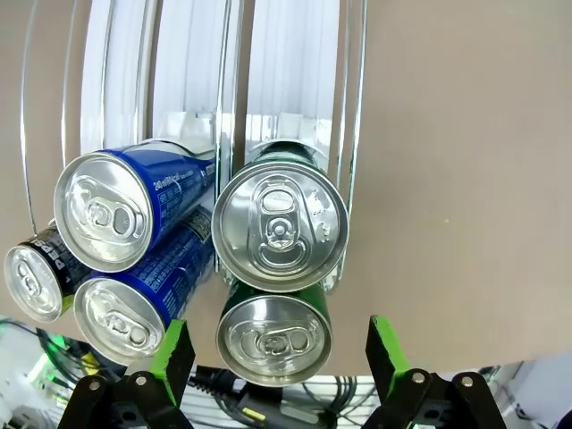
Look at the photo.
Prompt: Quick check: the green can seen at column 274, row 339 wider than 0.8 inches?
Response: Yes.

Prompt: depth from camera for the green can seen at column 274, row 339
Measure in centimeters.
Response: 13.3 centimeters.

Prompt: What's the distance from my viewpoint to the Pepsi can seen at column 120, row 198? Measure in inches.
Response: 4.6 inches.

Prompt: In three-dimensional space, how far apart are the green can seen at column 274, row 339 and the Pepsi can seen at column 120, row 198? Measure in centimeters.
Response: 8.6 centimeters.

